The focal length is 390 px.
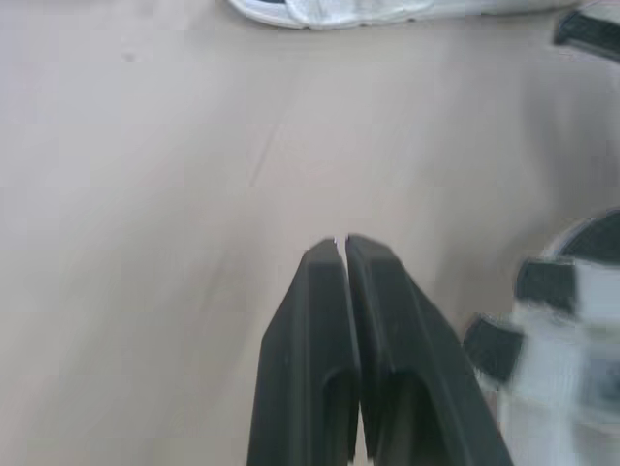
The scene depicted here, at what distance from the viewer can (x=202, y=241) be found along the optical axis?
0.171m

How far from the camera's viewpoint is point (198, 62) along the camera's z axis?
23.9 centimetres

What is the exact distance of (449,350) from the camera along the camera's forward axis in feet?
0.201

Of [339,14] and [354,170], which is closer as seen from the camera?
[354,170]

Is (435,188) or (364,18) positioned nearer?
(435,188)

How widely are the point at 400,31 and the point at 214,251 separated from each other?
185 mm

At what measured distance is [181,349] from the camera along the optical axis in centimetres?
14.5

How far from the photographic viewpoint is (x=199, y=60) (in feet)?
0.785

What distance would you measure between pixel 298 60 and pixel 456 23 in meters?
0.105

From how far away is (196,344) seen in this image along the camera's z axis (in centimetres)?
14.6

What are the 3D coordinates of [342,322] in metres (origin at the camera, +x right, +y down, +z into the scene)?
(0.005, 0.015, 0.064)

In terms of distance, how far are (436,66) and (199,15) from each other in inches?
6.50

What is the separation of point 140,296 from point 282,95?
0.436 feet

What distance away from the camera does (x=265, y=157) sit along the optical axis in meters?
0.196

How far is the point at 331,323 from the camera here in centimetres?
6.3

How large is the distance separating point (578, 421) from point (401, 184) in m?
0.114

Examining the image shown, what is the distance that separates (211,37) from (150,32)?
44mm

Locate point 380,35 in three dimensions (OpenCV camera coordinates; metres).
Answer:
(0.045, -0.126, 0.243)

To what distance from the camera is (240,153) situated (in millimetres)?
198

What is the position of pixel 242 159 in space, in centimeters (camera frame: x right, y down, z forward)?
(-3.4, -3.8, 19.6)
